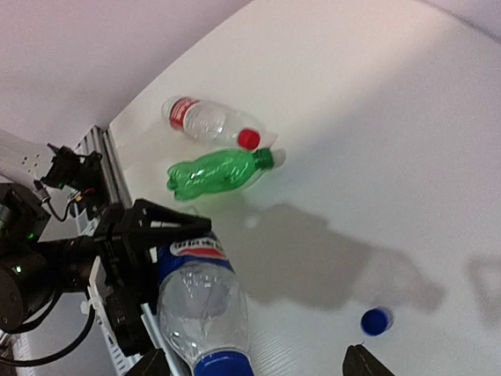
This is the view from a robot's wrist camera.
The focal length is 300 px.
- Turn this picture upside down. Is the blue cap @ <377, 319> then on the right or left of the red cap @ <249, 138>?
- left
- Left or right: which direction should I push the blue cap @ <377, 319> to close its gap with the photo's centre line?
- left
